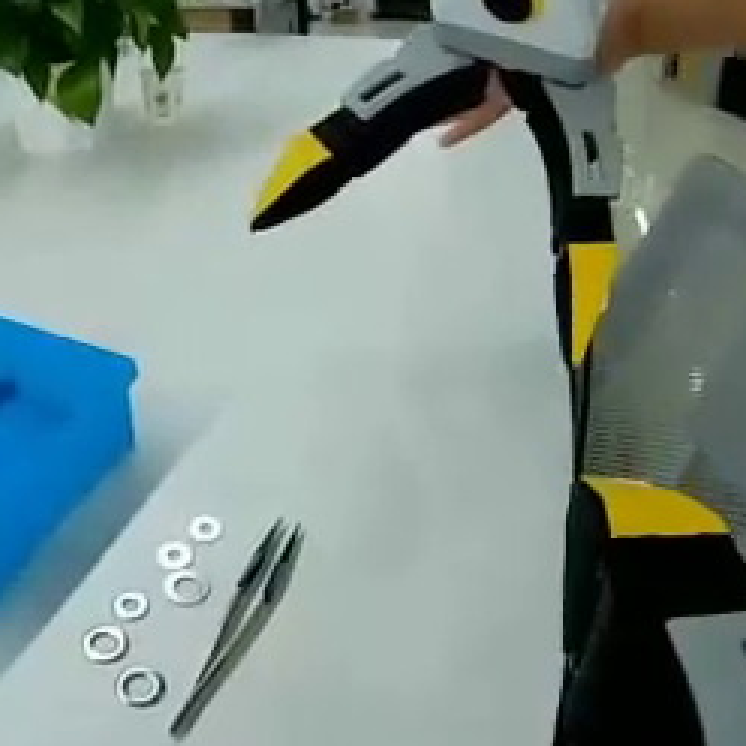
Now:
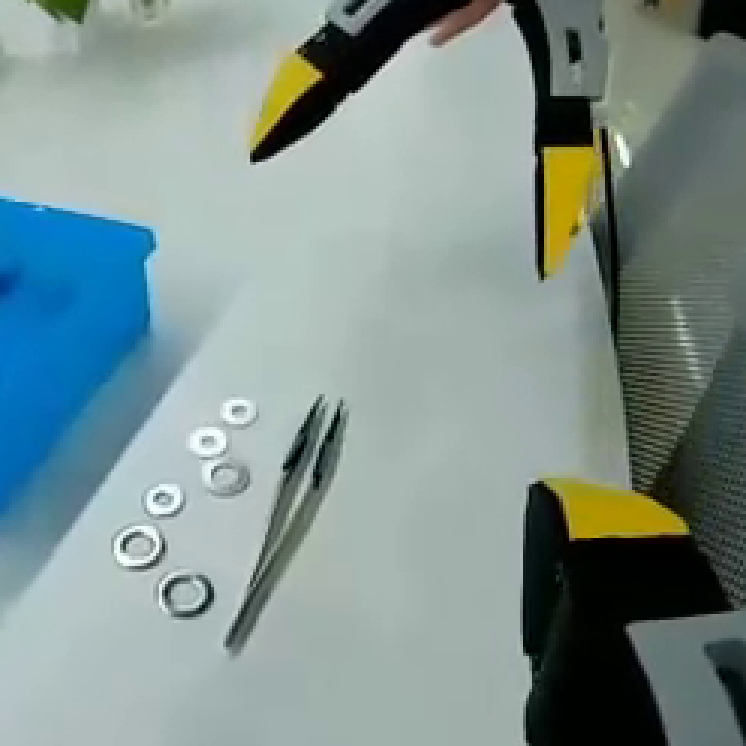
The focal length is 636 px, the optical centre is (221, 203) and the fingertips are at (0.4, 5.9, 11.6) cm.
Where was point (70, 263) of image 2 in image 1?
[61, 386]
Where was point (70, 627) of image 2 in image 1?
[39, 708]
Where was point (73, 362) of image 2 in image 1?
[59, 476]
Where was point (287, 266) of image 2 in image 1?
[269, 385]
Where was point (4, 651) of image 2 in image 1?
out of view
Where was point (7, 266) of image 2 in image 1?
[6, 378]
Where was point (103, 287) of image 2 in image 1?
[90, 409]
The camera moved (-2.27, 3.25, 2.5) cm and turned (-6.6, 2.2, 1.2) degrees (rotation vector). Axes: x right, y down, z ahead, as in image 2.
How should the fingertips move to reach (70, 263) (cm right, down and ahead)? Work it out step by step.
Match in image 1: (61, 386)
Lens distortion: too large to triangulate
Depth by eye ≈ 32.9 cm
Right of the camera ≈ -8.0 cm
Down from the camera ≈ 3.2 cm
Offset = (right, down, depth) - fingertips = (-8.0, 3.2, 32.9) - (0.4, 5.9, 11.6) = (-8.4, -2.7, 21.3) cm
Between the fingers? no
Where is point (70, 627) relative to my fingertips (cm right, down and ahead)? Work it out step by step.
Match in image 1: (39, 708)
Lens distortion: too large to triangulate
Depth by eye ≈ 17.5 cm
Right of the camera ≈ -5.1 cm
Down from the camera ≈ 14.3 cm
Offset = (right, down, depth) - fingertips = (-5.1, 14.3, 17.5) - (0.4, 5.9, 11.6) = (-5.5, 8.4, 5.9) cm
Between the fingers? no
